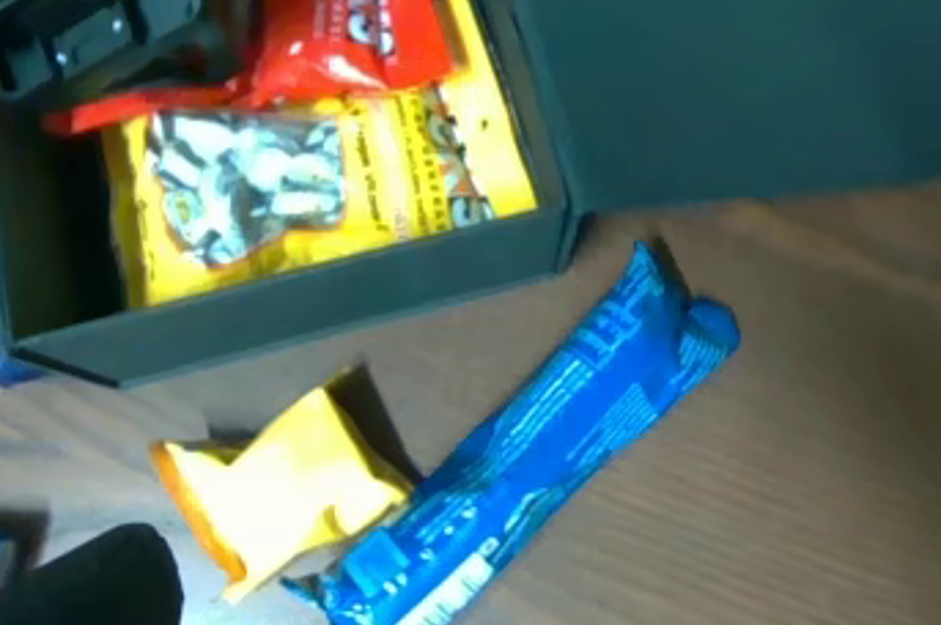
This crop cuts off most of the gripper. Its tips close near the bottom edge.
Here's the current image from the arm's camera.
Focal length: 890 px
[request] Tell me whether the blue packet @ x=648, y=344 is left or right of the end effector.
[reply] Right
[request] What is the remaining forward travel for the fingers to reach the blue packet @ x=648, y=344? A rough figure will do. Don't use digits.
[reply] Twenty centimetres
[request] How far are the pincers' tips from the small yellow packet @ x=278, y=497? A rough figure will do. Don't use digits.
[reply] Twenty-four centimetres
